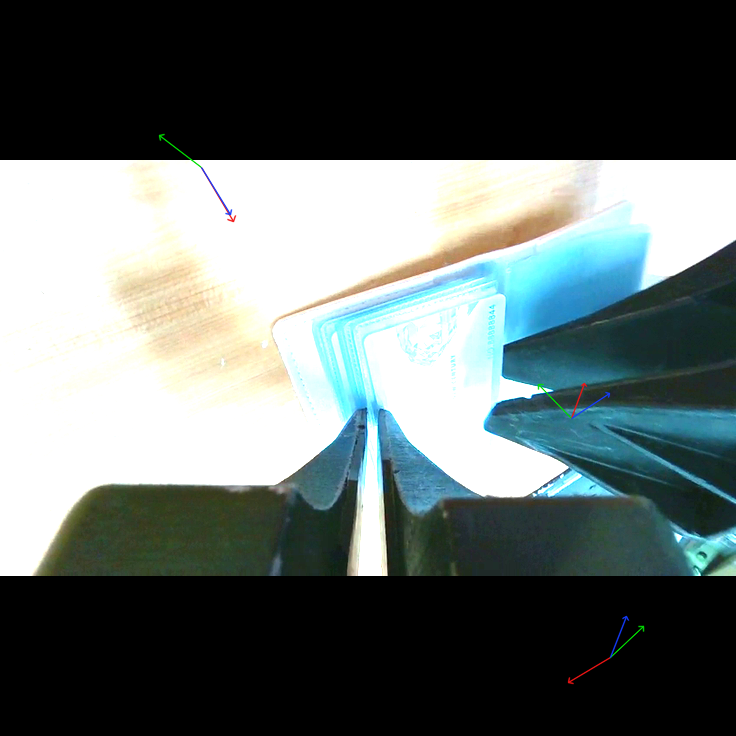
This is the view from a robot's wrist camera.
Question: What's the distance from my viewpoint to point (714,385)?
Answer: 3.9 in.

